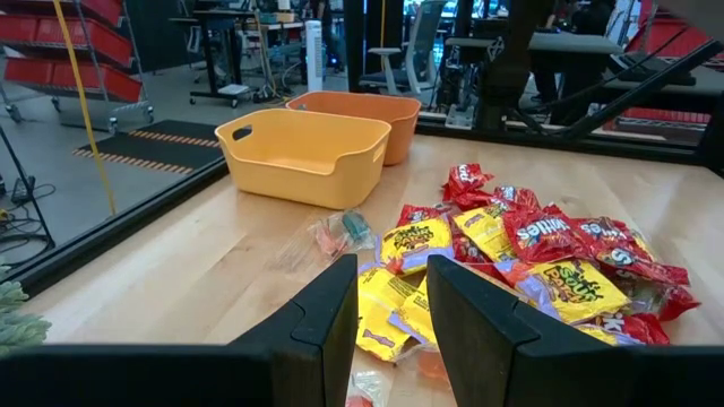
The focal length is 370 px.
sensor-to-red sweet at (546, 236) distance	0.314 m
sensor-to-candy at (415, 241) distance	0.347 m
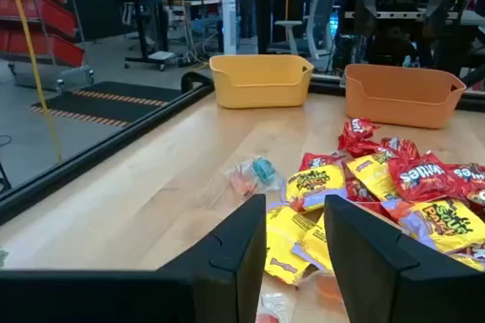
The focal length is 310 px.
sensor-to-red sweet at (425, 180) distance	0.313 m
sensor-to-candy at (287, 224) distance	0.299 m
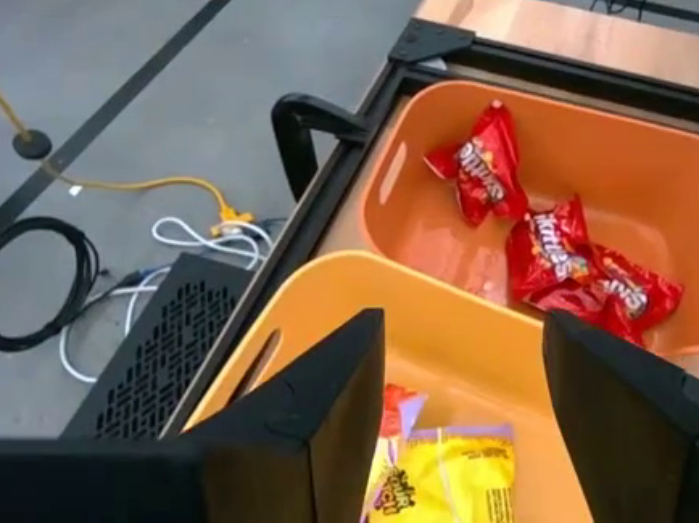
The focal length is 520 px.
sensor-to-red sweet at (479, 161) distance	0.339 m
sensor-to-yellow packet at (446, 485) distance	0.251 m
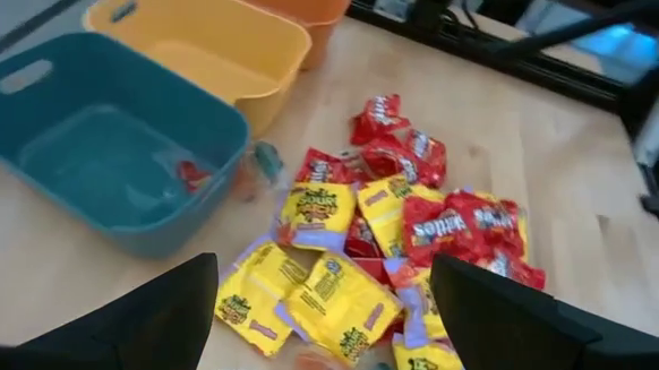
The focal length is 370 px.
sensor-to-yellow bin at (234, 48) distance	0.450 m
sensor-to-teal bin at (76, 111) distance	0.362 m
